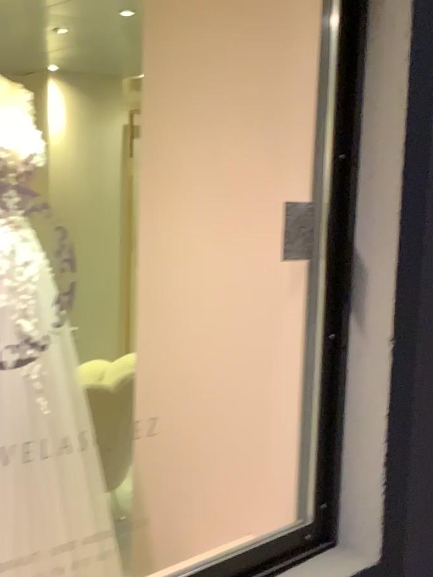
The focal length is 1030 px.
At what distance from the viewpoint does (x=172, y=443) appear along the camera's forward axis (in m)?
3.11

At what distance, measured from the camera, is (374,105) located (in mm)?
2763

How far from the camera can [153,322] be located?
3169 millimetres

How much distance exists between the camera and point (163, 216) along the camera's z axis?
3120 mm

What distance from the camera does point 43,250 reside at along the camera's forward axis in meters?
1.96

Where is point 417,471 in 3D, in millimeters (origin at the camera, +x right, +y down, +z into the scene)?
(580, 527, 2935)

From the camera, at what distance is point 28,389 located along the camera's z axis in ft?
7.68

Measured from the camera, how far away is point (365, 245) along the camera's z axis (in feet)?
9.17

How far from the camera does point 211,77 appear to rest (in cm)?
298

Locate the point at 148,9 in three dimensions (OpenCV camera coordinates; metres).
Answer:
(-0.20, -0.83, 3.14)

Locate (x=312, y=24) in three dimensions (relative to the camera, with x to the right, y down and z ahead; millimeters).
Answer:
(251, -692, 2767)

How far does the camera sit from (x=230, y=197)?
2950 mm
